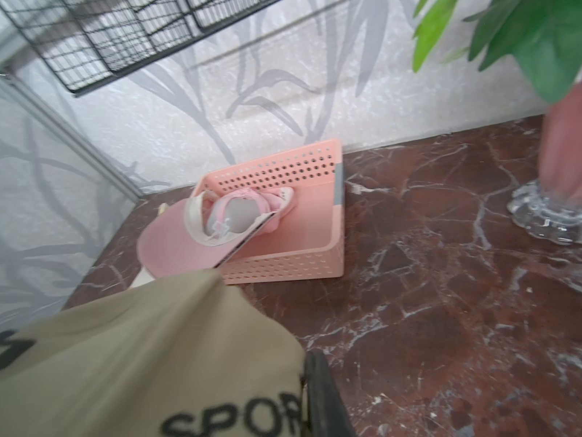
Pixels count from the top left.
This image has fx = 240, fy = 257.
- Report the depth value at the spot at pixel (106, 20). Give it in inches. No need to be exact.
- 18 in
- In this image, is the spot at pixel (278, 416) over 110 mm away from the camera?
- no
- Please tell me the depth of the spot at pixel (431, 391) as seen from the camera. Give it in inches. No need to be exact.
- 9 in
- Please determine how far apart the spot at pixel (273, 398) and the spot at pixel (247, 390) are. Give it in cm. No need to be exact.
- 1 cm
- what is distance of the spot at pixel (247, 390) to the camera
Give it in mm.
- 76 mm
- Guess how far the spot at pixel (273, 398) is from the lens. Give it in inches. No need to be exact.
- 3 in
